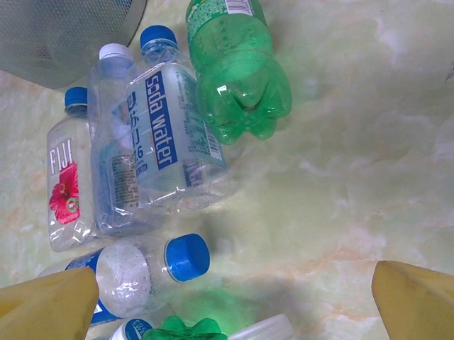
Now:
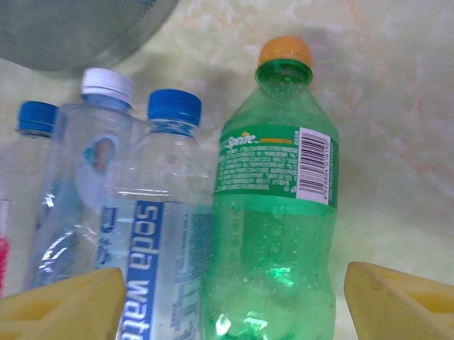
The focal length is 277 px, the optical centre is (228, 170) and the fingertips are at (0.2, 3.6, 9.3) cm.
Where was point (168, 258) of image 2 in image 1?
[172, 96]
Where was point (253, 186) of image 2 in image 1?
[203, 22]
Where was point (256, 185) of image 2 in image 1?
[204, 20]
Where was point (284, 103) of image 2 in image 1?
out of view
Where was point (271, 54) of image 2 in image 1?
out of view
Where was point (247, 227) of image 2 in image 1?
[208, 41]
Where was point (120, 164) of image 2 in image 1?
[130, 68]
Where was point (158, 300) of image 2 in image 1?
[172, 121]
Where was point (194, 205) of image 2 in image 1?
[181, 68]
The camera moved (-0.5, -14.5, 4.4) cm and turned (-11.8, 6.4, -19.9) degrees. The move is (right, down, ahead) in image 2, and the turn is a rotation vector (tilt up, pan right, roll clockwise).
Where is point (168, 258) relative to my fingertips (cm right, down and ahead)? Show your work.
Same point in image 1: (172, 96)
Lens distortion: small
Without the rotation = (172, 96) rotated by (11.8, -6.4, 19.9) degrees = (176, 6)
Parallax in y = 6 − 258 = -252 px
Pixels from centre = 6 − 170 = -164 px
Depth = (focal length × move down − pixels from centre × move ahead) / parallax = (277 × (-14.5) − (-164) × 4.4) / (-252) = (-4016.5 − (-721.6)) / (-252) = -3294.9 / (-252) = 13.1 cm
Right of the camera = (x − centre x) × depth / focal length = (168 − 228) × 13.1 / 277 = -2.8 cm
Down from the camera = (y − centre y) × depth / focal length = (258 − 170) × 13.1 / 277 = 4.2 cm
Offset = (right, down, depth) − fingertips = (-2.8, 4.2, 13.1) − (0.2, 3.6, 9.3) = (-3.0, 0.6, 3.8) cm
Would closing now pinch that exact spot? no
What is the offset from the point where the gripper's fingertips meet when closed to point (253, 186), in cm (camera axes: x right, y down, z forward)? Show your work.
Same point in image 1: (203, 22)
Lens distortion: small
Without the rotation = (203, 22) rotated by (11.8, -6.4, 19.9) degrees = (237, -67)
Parallax in y = -67 − 186 = -253 px
Pixels from centre = -67 − 170 = -237 px
Depth = (focal length × move down − pixels from centre × move ahead) / parallax = (277 × (-14.5) − (-237) × 4.4) / (-253) = (-4016.5 − (-1042.8)) / (-253) = -2973.7 / (-253) = 11.8 cm
Right of the camera = (x − centre x) × depth / focal length = (253 − 228) × 11.8 / 277 = 1.1 cm
Down from the camera = (y − centre y) × depth / focal length = (186 − 170) × 11.8 / 277 = 0.7 cm
Offset = (right, down, depth) − fingertips = (1.1, 0.7, 11.8) − (0.2, 3.6, 9.3) = (0.9, -2.9, 2.5) cm
Would closing now pinch that exact spot? no
